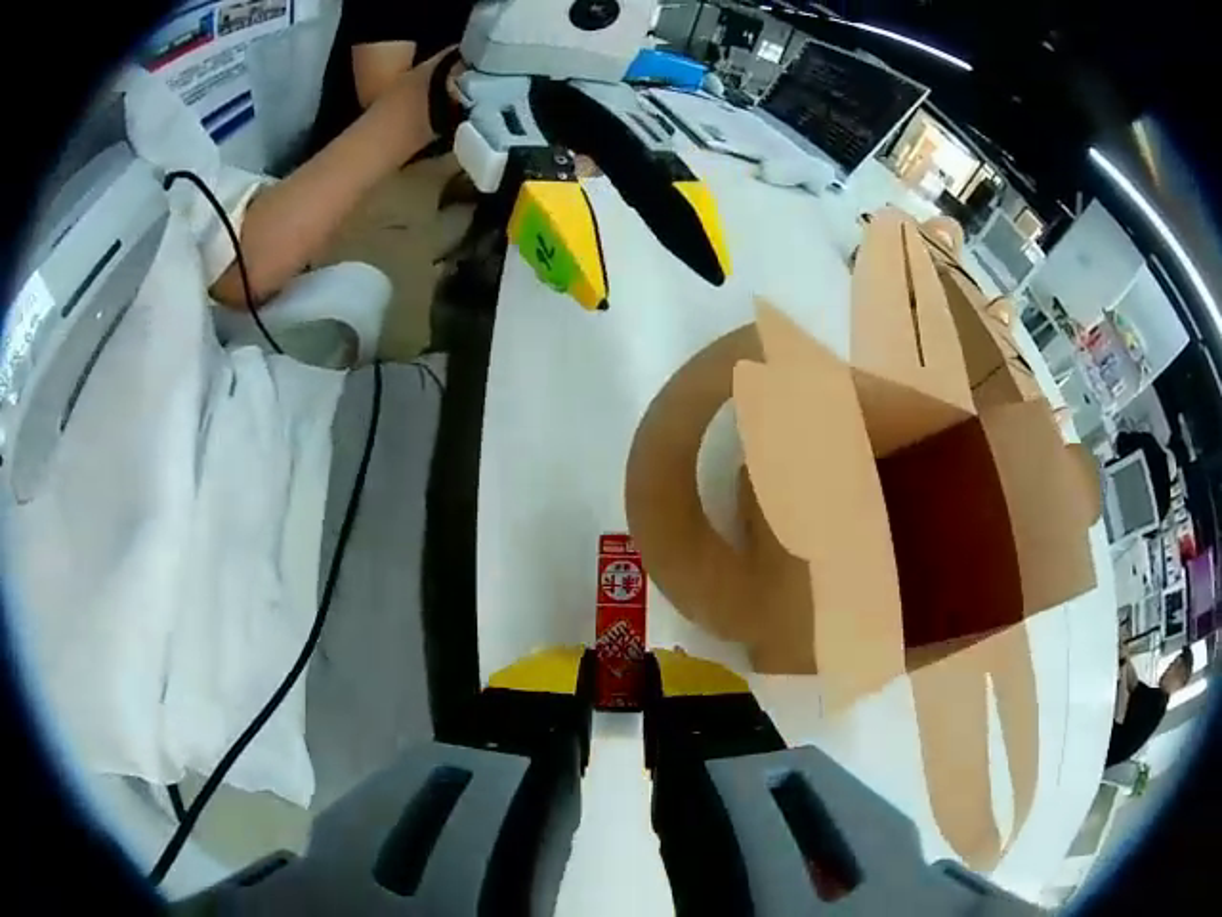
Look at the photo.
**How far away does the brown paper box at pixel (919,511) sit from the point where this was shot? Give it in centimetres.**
I'd say 15.4 cm.

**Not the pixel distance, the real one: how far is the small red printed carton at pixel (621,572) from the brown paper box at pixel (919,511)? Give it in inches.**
5.9 in

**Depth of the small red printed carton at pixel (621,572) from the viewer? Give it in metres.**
Its depth is about 0.120 m.

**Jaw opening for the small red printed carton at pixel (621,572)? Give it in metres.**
Roughly 0.014 m.

